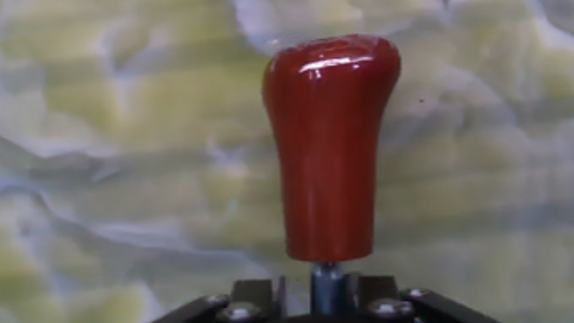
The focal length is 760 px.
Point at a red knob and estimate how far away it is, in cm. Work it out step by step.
Location: (332, 76)
Opposite edges: (331, 39), (331, 261)
Size in pixels = 261 - 39 = 222 px
Actual size ≈ 6.7 cm
Distance = focal length × actual size / size in pixels = 760 × 6.7 / 222 = 22.9 cm
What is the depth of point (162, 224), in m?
0.296
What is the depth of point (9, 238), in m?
0.298
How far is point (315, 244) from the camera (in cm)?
22.5
